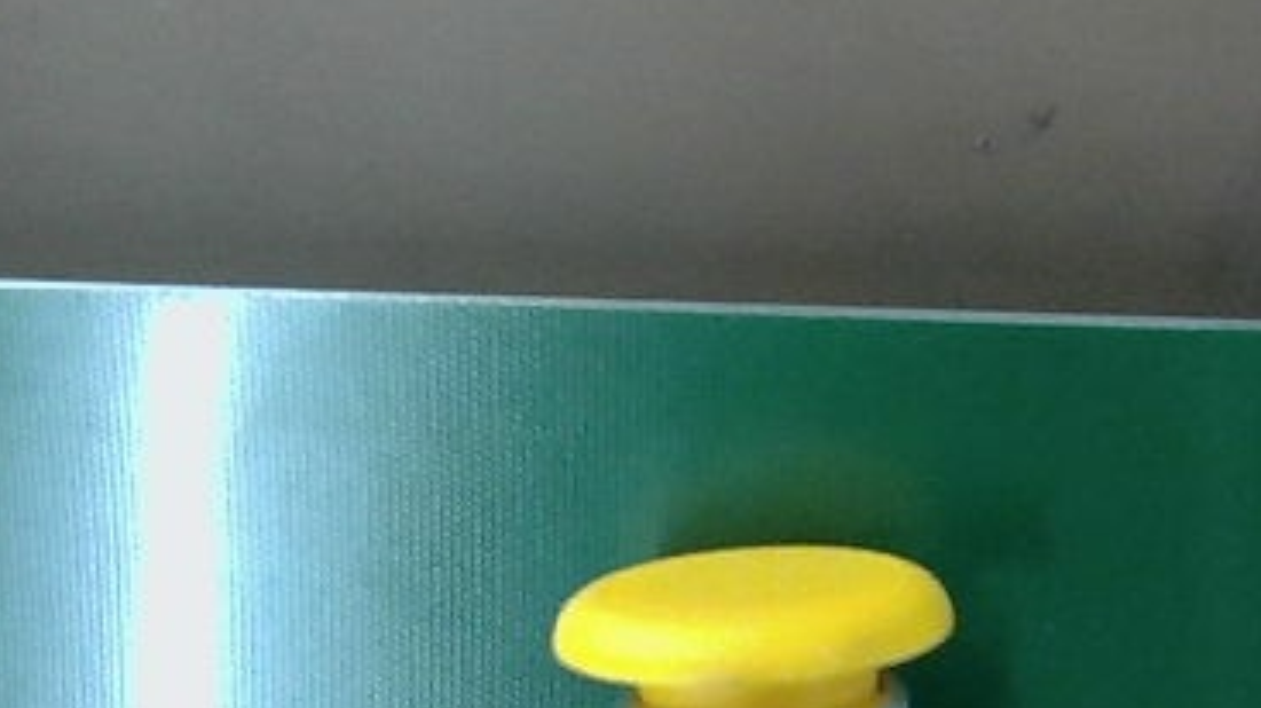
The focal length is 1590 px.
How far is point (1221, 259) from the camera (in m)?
0.240
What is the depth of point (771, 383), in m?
0.175
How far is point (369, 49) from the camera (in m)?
0.245
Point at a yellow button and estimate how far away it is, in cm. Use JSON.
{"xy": [737, 644], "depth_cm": 15.2}
